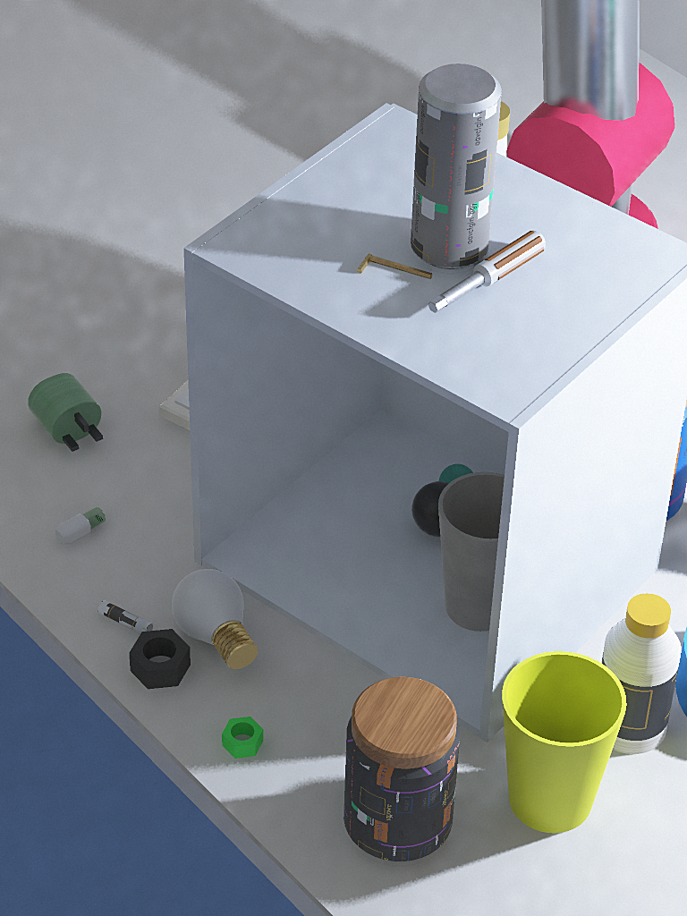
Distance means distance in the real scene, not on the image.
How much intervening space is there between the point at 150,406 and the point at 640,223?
0.49 m

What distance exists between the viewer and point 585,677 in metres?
1.56

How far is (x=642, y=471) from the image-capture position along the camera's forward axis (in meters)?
1.64

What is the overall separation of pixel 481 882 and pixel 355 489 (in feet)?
1.25

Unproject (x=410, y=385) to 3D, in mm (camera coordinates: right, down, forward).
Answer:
(54, -58, 1836)

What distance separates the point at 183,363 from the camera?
1924 mm

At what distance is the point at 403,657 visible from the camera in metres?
1.68

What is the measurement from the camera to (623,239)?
61.57 inches

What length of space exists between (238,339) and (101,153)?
55.2cm

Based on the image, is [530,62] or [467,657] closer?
[467,657]

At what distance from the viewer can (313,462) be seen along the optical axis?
1825 millimetres

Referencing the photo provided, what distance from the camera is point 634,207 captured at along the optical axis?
6.678 feet

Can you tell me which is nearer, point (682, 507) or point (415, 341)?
point (415, 341)

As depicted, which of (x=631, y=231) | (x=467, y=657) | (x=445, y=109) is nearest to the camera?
(x=445, y=109)

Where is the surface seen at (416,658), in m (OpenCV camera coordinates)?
(0.054, 0.148, 1.681)

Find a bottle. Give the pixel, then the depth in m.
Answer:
(644, 671), 1.570 m

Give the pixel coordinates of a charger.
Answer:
(65, 410)

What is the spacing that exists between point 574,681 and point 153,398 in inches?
19.62

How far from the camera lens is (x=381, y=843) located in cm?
154.0
